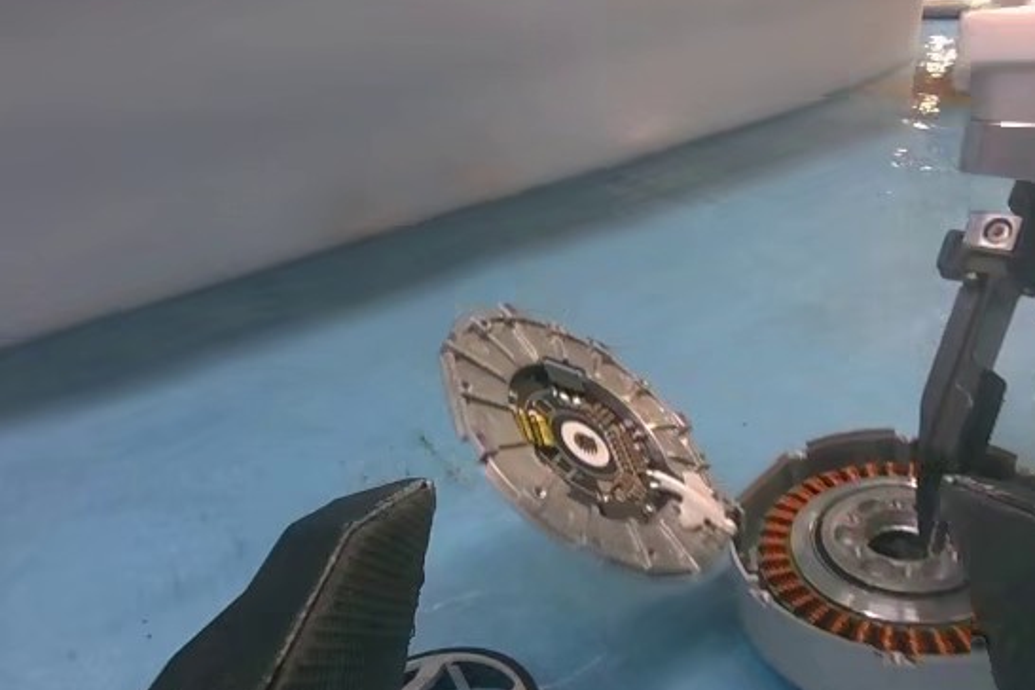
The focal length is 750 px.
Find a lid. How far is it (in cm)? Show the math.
Pixel: (599, 463)
Edges: (456, 326), (706, 563)
Apparent span = √((706 − 456)² + (563 − 326)²) = 344 px
Actual span ≈ 9.7 cm
Distance from the camera = focal length × actual span ÷ apparent span = 750 × 9.7 ÷ 344 = 21.1 cm
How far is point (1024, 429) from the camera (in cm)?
29.4
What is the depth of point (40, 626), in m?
0.270
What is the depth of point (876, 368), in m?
0.344
